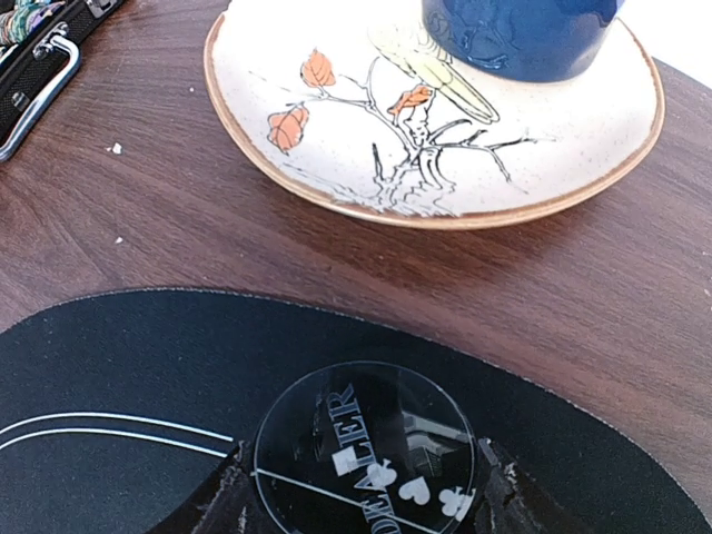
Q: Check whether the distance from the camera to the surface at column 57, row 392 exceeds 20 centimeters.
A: No.
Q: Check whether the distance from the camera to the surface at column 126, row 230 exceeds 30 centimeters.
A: No.
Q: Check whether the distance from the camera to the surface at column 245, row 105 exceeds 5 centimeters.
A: Yes.
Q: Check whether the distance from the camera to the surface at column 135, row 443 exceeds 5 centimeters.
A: Yes.
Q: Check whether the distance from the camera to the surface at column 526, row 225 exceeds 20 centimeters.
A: No.
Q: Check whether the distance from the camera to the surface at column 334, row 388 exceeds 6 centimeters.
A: Yes.
